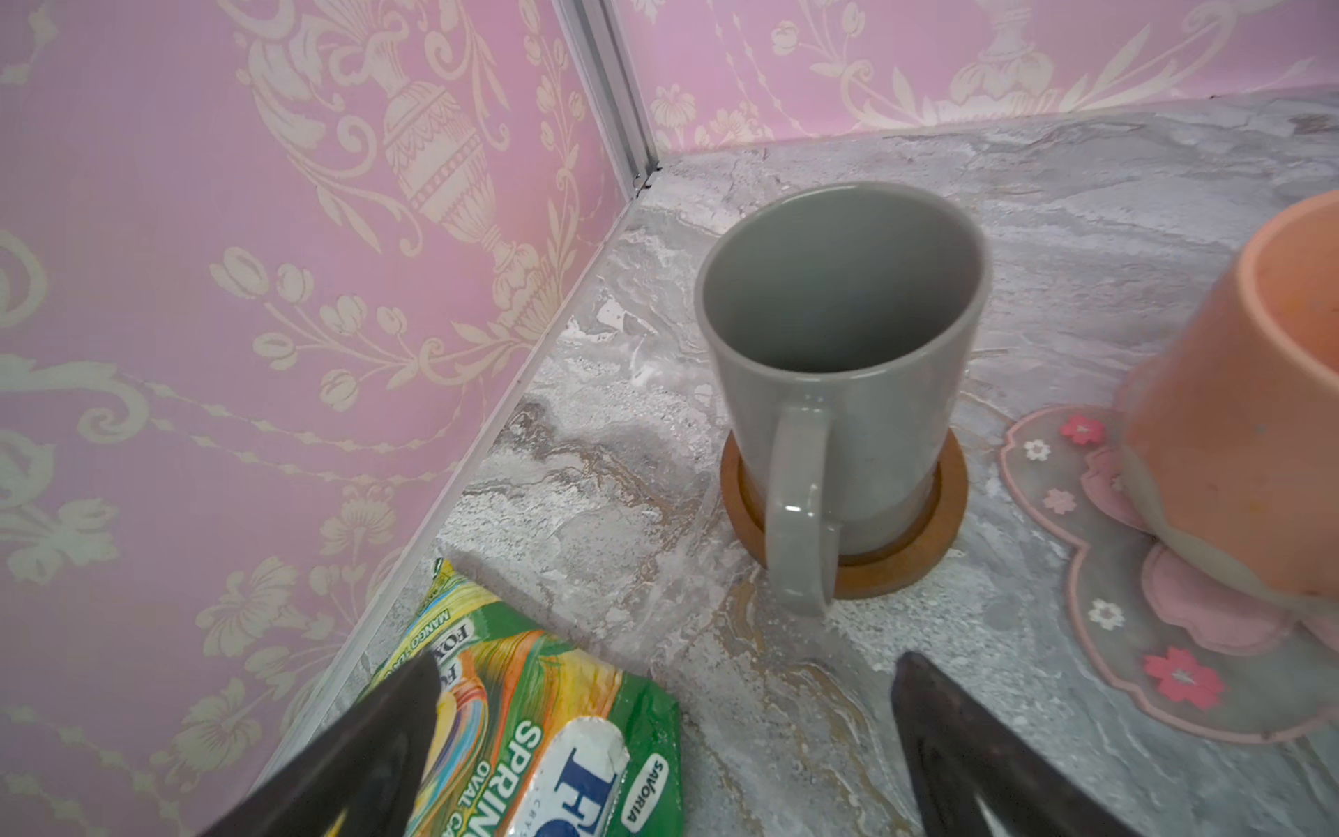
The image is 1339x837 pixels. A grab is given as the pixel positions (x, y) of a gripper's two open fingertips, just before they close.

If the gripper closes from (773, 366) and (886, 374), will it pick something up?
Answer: No

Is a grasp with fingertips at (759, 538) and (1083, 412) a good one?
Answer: No

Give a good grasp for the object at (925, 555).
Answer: [[697, 367], [990, 373]]

